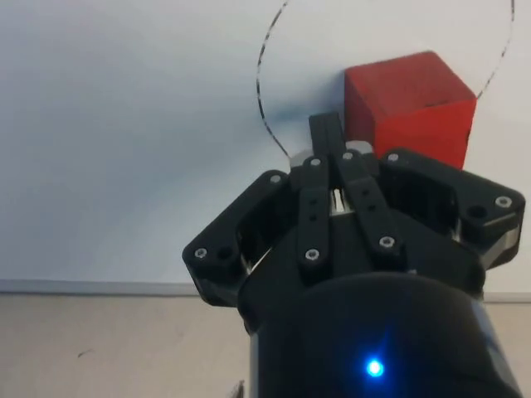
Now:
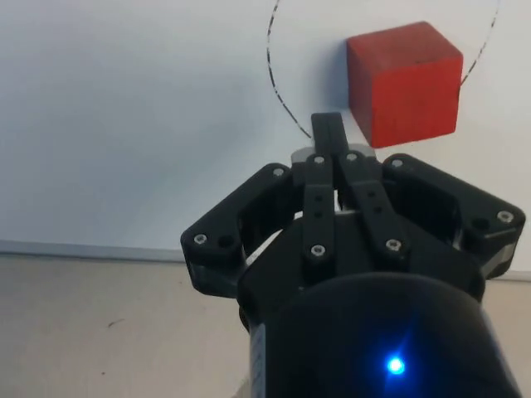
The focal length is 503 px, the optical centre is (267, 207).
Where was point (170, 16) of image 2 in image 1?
[147, 44]
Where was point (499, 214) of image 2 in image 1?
moved
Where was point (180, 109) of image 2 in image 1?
[158, 141]
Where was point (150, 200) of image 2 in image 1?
[123, 233]
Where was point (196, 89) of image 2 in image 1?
[176, 121]
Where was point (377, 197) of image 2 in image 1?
moved
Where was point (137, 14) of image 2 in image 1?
[108, 40]
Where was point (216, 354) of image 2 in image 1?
[194, 379]
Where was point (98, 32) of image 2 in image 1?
[63, 60]
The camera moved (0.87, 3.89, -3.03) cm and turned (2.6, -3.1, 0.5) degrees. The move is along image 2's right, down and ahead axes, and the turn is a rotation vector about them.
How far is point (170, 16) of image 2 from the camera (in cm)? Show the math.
Same point in image 1: (147, 44)
Lens distortion: small
Corrected for the turn = (147, 44) rotated by (-2.6, 3.1, -0.5) degrees = (176, 71)
Parallax in y = 71 − 16 = 55 px
Pixels from centre = 71 − 207 = -136 px
Depth = (focal length × move down − pixels from centre × move ahead) ÷ parallax = (503 × 3.89 − (-136) × (-3.03)) ÷ 55 = (1956.67 − 412.08) ÷ 55 = 1544.59 ÷ 55 = 28.1 cm
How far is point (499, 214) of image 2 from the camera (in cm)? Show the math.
Same point in image 1: it moved, so can't triangulate
Estimated depth ≈ 15.9 cm
